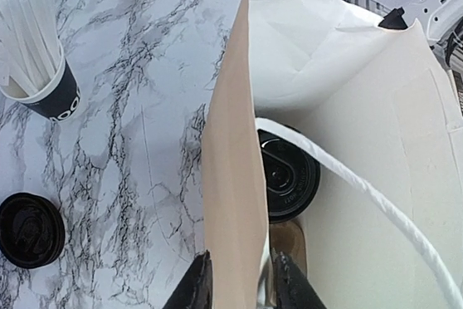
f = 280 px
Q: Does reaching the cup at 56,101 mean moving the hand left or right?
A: I'm going with left.
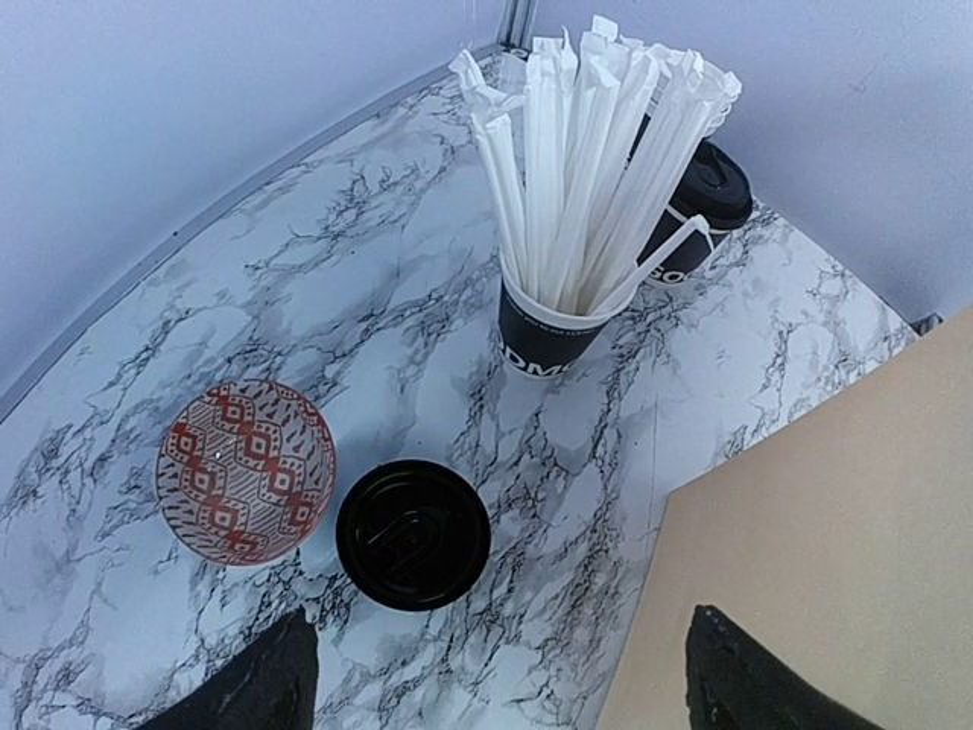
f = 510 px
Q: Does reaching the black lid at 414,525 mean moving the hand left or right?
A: I'm going with left.
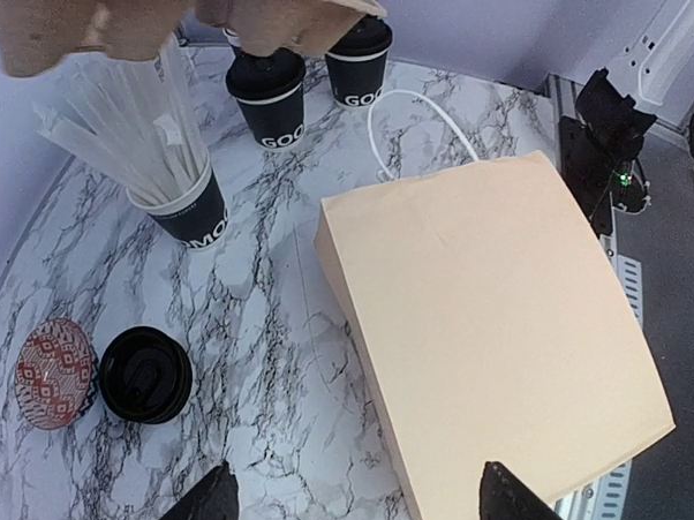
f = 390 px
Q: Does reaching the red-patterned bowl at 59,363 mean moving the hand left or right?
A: I'm going with left.
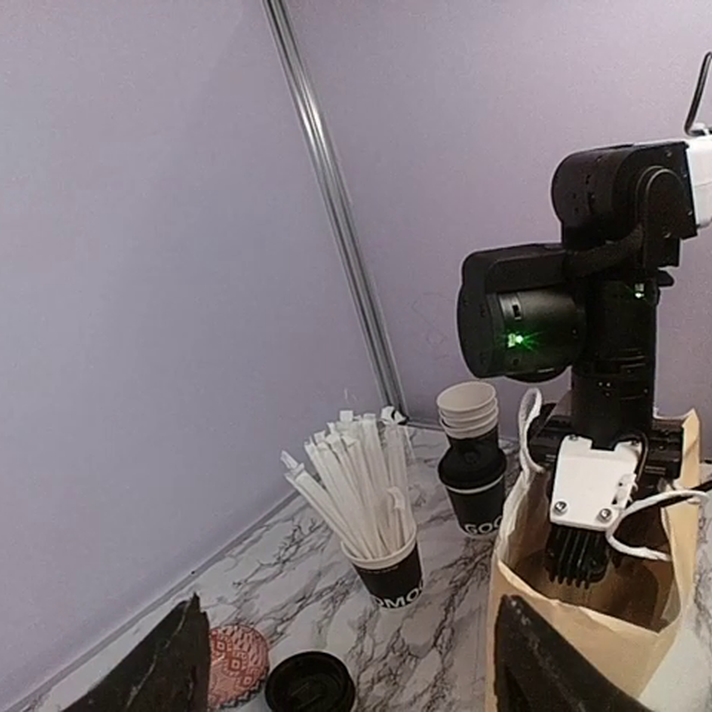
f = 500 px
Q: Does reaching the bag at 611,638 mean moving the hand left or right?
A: I'm going with right.
